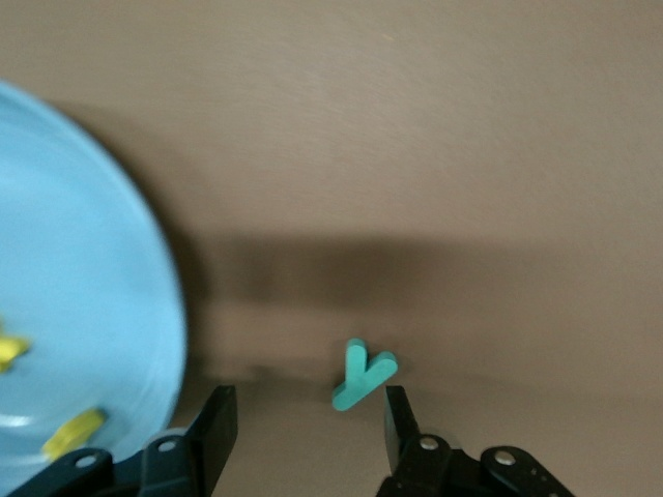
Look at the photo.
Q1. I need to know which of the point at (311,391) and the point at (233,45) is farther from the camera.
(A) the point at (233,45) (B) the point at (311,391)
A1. B

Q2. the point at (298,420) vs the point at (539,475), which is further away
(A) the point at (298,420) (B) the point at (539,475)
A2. A

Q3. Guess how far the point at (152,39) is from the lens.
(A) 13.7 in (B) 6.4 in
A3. B

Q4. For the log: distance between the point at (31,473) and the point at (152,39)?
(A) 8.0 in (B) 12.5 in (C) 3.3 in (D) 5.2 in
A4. A

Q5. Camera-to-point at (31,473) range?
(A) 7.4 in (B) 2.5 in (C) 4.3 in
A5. A

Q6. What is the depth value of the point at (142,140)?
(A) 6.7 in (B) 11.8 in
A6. A

